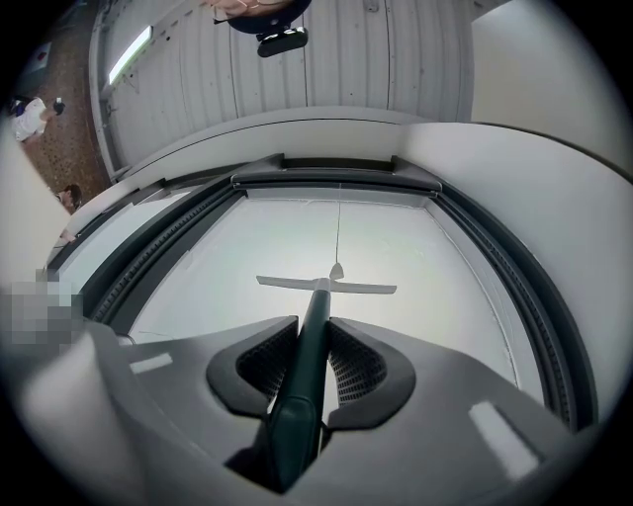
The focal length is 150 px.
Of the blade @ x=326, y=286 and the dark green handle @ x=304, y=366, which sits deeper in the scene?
The blade
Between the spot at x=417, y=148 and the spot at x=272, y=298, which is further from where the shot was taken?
The spot at x=417, y=148
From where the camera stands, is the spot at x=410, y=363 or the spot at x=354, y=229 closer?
The spot at x=410, y=363
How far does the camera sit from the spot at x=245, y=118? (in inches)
37.0 inches
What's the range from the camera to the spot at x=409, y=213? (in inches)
18.5 inches
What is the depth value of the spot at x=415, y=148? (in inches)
26.3 inches
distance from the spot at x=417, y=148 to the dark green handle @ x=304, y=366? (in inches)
39.7 inches
